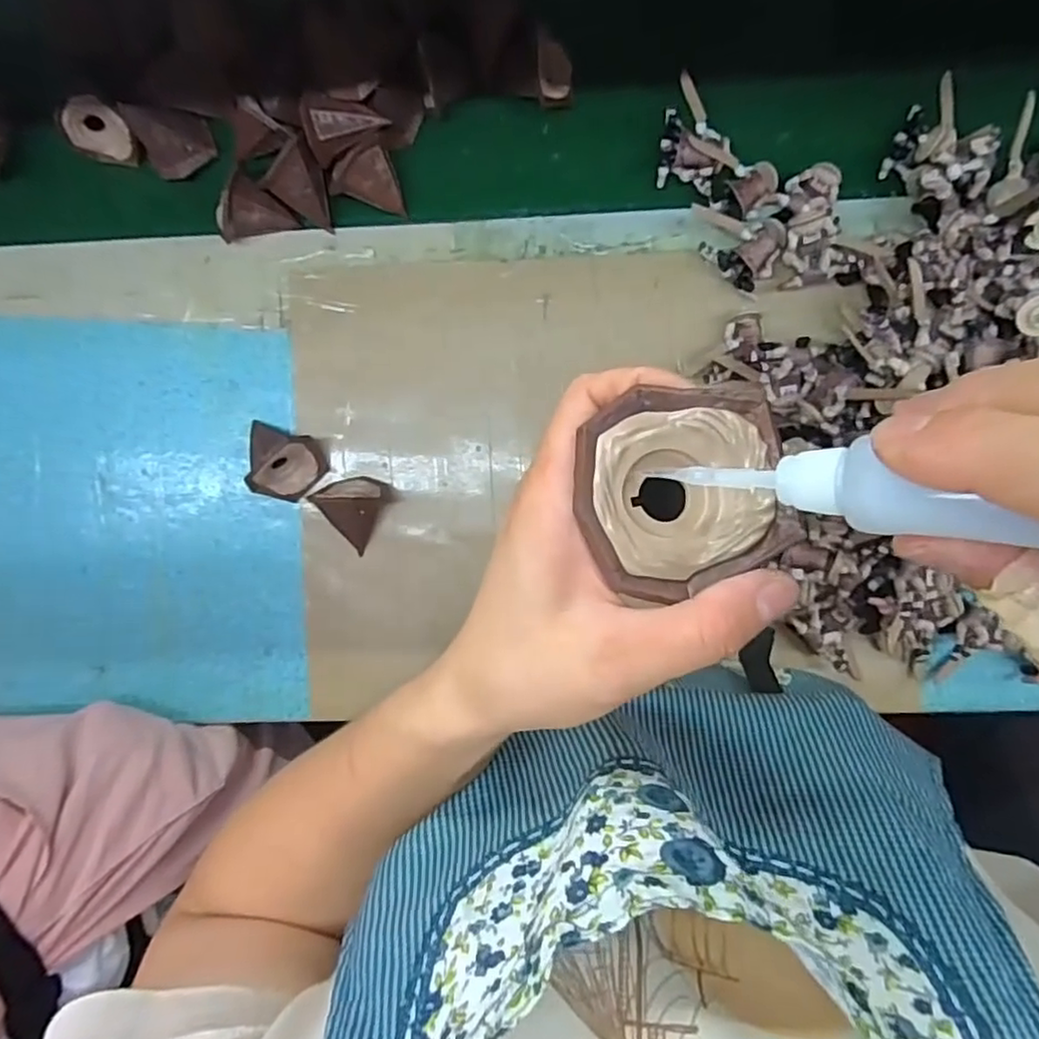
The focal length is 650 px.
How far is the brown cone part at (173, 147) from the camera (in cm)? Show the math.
Edges: (118, 104), (217, 156)
Real size ≈ 9.5 cm
Apparent size = √((217 - 118)² + (156 - 104)²) = 112 px
Depth = focal length × real size / apparent size = 650 × 9.5 / 112 = 55.1 cm
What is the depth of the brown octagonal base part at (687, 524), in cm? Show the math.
Edges: (574, 513), (798, 515)
Real size ≈ 6.7 cm
Apparent size = √((798 - 574)² + (515 - 513)²) = 224 px
Depth = focal length × real size / apparent size = 650 × 6.7 / 224 = 19.4 cm
